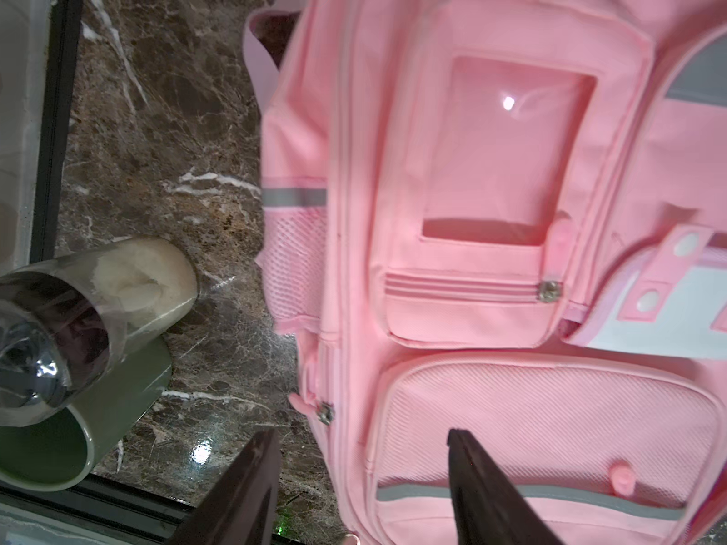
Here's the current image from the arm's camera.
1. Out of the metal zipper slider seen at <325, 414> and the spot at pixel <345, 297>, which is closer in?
The spot at pixel <345, 297>
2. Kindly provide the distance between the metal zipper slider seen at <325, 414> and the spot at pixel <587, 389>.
About 158 mm
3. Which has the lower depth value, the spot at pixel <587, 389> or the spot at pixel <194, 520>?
The spot at pixel <194, 520>
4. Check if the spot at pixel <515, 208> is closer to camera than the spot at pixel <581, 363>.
Yes
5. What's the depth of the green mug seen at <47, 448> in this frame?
About 200 mm
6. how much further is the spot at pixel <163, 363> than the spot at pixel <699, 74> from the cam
About 118 mm
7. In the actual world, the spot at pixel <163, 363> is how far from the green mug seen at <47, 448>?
About 78 mm
